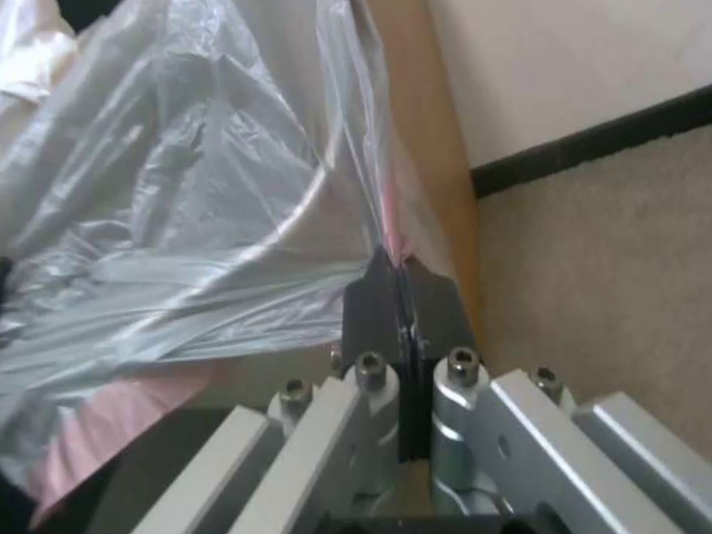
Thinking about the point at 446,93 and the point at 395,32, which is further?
the point at 446,93

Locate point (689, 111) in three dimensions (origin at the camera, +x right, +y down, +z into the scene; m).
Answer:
(0.544, -0.190, 0.600)

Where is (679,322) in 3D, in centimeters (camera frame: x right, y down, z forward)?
(41.9, 5.4, 47.7)

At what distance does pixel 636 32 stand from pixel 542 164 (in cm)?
20.1

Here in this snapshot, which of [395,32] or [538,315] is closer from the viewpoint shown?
[395,32]

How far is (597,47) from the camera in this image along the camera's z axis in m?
0.578

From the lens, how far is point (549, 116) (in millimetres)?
652

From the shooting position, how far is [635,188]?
607mm

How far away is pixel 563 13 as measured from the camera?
1.840 feet

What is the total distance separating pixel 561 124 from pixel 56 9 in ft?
2.717

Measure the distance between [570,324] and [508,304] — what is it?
0.094 meters

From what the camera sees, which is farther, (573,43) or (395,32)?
(573,43)

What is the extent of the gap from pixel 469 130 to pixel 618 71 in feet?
0.787

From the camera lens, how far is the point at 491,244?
2.271 feet

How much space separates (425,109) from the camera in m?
0.496

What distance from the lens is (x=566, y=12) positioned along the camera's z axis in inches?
22.05

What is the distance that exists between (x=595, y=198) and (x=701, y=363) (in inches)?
10.34

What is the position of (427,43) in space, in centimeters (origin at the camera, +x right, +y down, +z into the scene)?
(10.6, -24.9, 55.3)

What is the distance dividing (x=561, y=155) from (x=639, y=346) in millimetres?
307

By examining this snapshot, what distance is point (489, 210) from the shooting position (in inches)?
29.01

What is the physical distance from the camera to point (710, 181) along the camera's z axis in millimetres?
554
